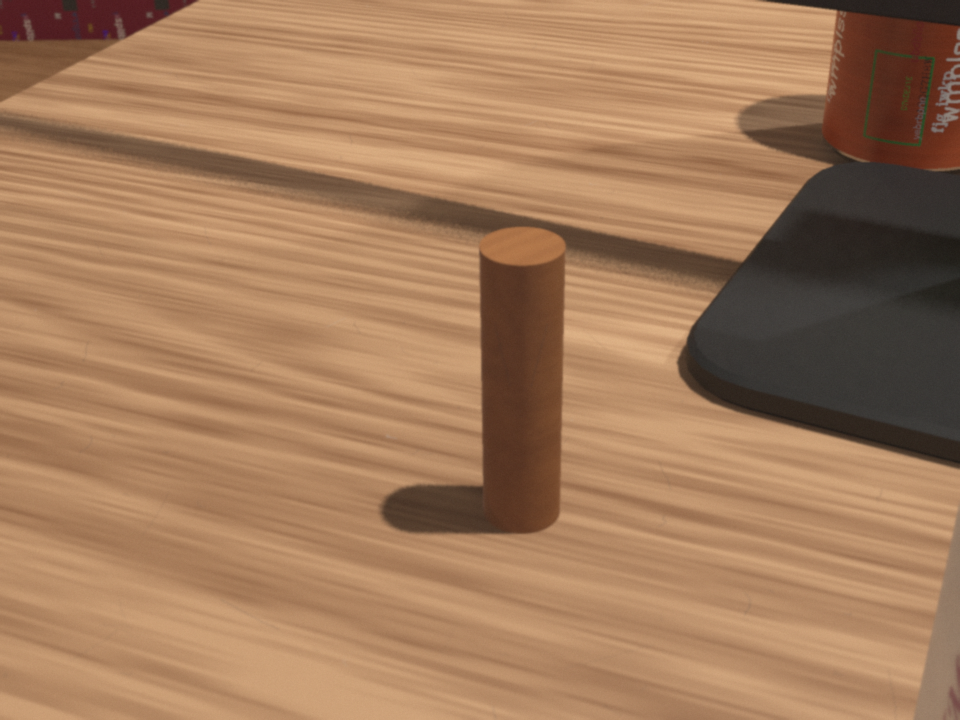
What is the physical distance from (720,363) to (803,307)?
1.70 inches

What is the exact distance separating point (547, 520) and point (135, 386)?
13.4 cm

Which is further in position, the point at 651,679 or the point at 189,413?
the point at 189,413

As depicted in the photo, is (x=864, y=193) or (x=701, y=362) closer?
(x=701, y=362)

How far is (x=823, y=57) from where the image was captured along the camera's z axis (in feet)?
2.058

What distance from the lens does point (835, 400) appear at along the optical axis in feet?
1.179

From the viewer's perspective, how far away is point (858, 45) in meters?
0.495

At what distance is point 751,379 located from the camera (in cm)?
36.9

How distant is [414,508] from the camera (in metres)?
0.338

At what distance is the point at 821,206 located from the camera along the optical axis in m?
0.464

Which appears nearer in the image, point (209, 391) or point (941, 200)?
point (209, 391)

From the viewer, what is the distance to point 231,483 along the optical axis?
34.8 cm

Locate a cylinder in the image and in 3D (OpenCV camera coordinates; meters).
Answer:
(522, 376), at (0.010, 0.004, 0.305)

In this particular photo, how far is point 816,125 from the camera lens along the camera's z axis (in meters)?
0.555

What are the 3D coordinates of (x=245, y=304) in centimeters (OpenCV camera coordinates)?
(-7.5, -1.8, 43.0)

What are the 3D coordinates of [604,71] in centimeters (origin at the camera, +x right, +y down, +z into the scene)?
(5.7, -13.2, 61.5)

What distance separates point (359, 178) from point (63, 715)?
27.8 cm

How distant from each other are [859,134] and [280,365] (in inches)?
9.66
